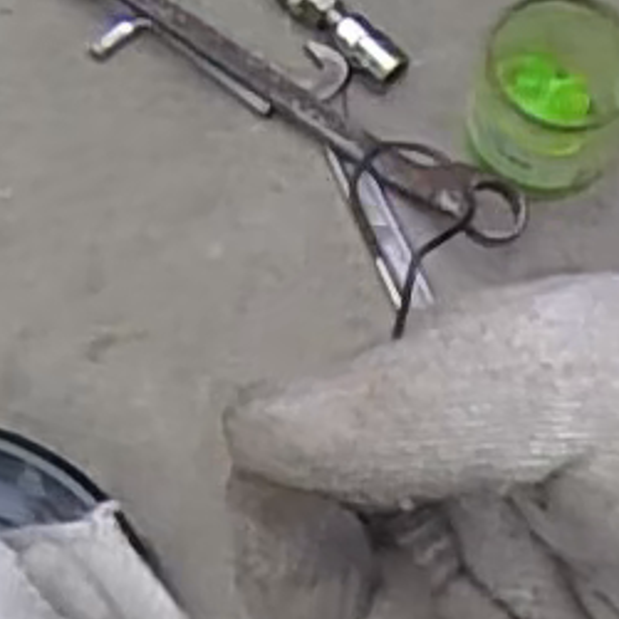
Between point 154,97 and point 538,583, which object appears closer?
point 538,583

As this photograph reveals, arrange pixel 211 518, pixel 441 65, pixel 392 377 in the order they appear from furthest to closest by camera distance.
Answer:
1. pixel 441 65
2. pixel 211 518
3. pixel 392 377

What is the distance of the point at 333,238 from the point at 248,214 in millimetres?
36

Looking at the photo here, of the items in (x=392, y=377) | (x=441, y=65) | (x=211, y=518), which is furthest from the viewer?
(x=441, y=65)

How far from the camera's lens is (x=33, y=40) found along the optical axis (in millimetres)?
629

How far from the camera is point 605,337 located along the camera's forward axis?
0.259 m

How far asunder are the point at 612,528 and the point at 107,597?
12.0 centimetres

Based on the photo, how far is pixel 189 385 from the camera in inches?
22.93

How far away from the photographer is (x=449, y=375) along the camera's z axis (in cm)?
26.4

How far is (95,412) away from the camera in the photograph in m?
0.578

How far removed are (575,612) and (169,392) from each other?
0.315m

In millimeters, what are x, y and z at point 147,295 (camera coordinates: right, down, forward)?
(-65, -6, 594)

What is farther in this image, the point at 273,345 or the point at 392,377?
the point at 273,345

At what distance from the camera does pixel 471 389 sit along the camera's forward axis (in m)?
0.262

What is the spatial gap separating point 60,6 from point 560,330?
1.404 ft

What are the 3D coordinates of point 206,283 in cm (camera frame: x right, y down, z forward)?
(-4.2, -1.1, 59.8)

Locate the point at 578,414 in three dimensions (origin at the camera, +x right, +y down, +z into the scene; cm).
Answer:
(4.6, 1.8, 25.6)

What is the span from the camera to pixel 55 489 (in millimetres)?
534

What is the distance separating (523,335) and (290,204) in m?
0.352

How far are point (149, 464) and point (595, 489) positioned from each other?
1.098ft

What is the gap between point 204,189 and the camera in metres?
0.609

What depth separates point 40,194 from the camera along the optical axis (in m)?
0.603
